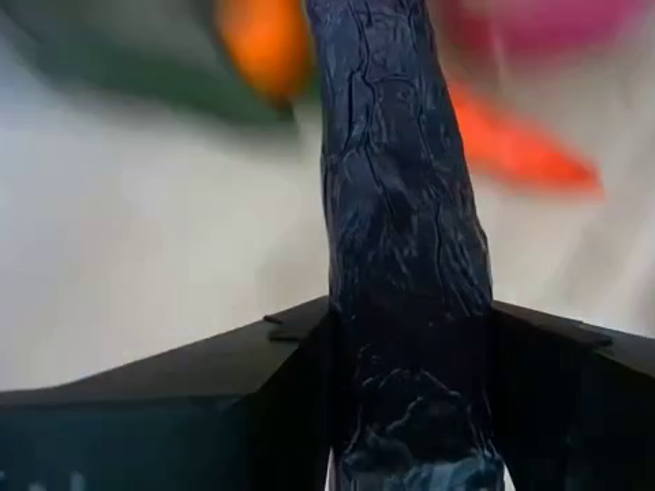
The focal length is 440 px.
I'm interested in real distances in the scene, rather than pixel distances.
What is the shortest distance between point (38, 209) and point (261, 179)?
107 millimetres

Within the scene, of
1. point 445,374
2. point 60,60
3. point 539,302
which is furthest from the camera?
point 539,302

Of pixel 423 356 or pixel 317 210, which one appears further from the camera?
pixel 317 210

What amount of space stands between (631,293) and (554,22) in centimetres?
18.0

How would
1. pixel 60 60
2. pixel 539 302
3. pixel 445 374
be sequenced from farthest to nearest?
1. pixel 539 302
2. pixel 60 60
3. pixel 445 374

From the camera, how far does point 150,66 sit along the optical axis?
0.231 metres

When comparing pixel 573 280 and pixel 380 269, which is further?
pixel 573 280

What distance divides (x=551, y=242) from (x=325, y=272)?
0.144 metres

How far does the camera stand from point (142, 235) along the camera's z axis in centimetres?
23.3

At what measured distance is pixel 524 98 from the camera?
0.863 ft

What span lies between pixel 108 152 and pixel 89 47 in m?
0.051

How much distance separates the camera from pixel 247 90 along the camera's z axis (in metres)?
0.238

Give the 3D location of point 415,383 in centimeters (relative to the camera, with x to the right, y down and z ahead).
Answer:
(1.7, 2.7, 8.4)

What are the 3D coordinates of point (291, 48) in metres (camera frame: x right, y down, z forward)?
(-0.016, -0.090, 0.205)

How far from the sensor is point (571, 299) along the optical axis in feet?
0.876

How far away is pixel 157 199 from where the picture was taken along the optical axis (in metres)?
0.234

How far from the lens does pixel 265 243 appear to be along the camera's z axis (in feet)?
0.792

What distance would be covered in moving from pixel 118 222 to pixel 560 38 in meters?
0.244

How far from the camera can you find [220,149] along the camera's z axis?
0.239m

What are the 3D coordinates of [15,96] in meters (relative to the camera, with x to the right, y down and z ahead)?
(-0.149, -0.072, 0.225)

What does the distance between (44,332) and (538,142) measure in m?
0.277

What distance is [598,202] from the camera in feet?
0.885

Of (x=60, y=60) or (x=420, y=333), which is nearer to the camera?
(x=420, y=333)
